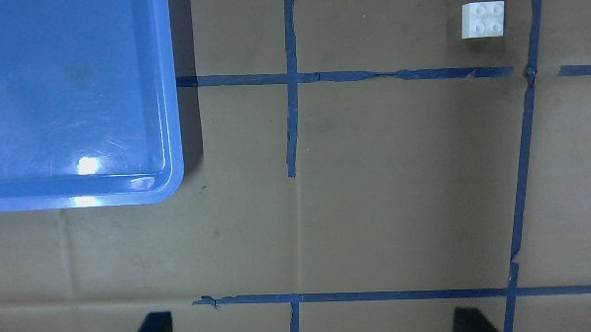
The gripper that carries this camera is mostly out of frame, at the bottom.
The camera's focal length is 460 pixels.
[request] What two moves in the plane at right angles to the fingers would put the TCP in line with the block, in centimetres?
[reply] right 18.0 centimeters, then up 15.5 centimeters
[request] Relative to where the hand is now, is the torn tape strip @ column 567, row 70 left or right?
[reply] right
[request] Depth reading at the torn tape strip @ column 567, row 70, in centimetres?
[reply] roughly 45.6 centimeters
